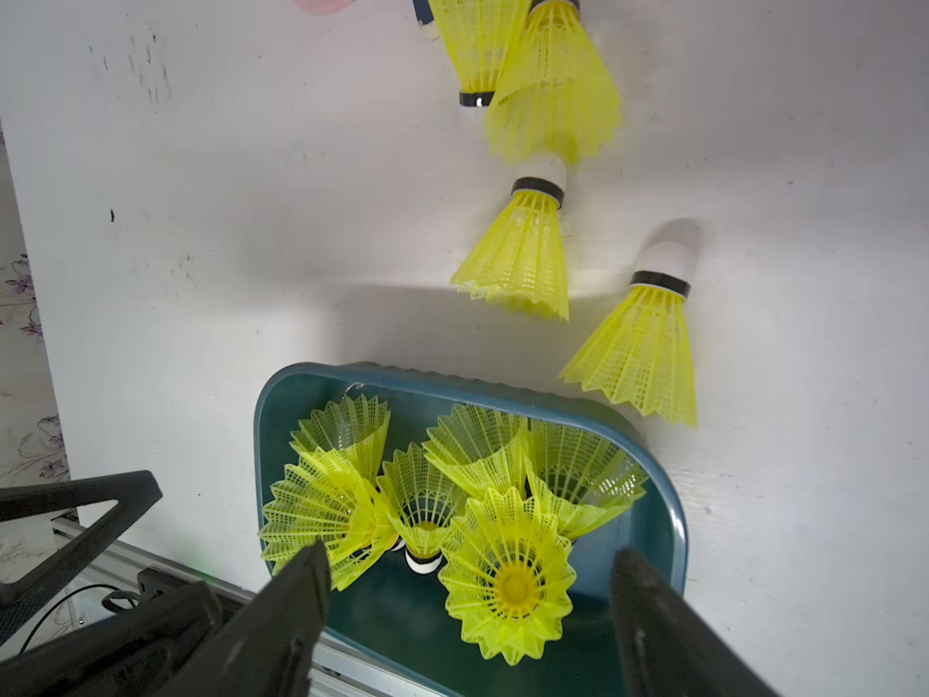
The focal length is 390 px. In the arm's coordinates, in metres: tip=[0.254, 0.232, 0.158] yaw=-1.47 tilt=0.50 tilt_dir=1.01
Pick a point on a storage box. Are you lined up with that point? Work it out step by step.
Storage box: at (665, 482)
Spot straight below the gripper: (560, 397)
Error right in the image ≈ 0.051 m
Error up in the image ≈ -0.008 m
Image right, in the arm's axes = (cos(yaw), sin(yaw)) = (cos(-1.47), sin(-1.47)) = (0.101, -0.995)
Image up, in the arm's axes = (-sin(yaw), cos(yaw)) = (0.995, 0.101)
Move = error right × image right + error up × image up = 0.051 × (0.101, -0.995) + (-0.008) × (0.995, 0.101) = (-0.003, -0.052) m
New position = tip + move = (0.254, 0.232) + (-0.003, -0.052) = (0.251, 0.180) m
Distance to move = √((-0.003)² + (-0.052)²) = 0.052 m
Lined up (within 0.02 m)? 0.052 ≥ 0.02, so no
